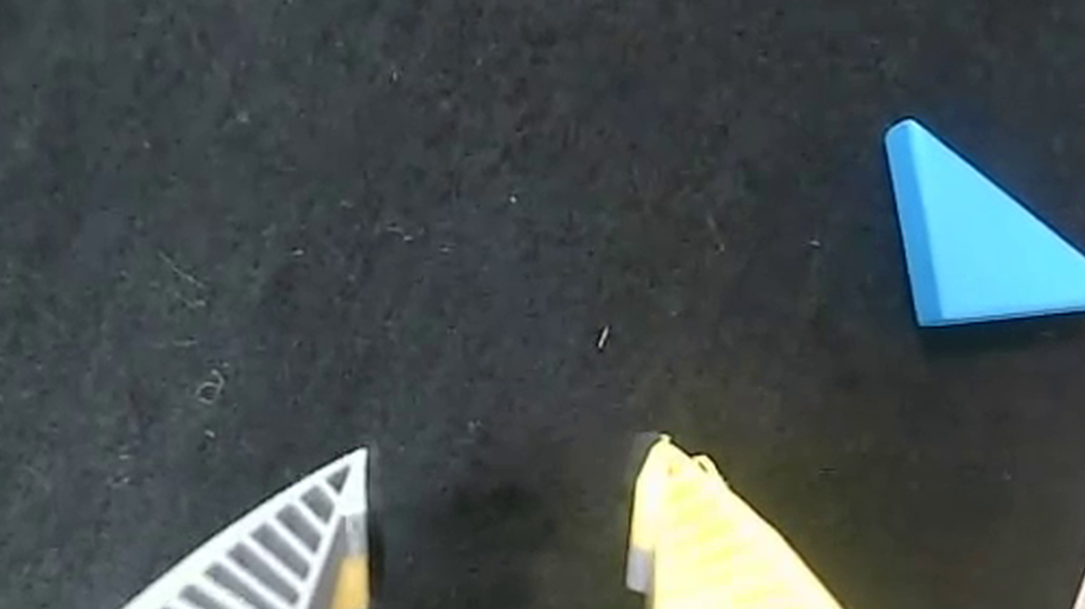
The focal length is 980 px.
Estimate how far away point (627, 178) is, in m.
0.166
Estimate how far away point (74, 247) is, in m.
0.157
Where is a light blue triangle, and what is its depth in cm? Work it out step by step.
Pixel: (975, 242)
Edges: (918, 326), (1019, 202)
Apparent size = sqrt((1019 - 918)^2 + (326 - 202)^2) = 160 px
Physical size ≈ 2.6 cm
Depth = focal length * physical size / apparent size = 980 * 2.6 / 160 = 15.9 cm
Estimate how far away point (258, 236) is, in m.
0.159
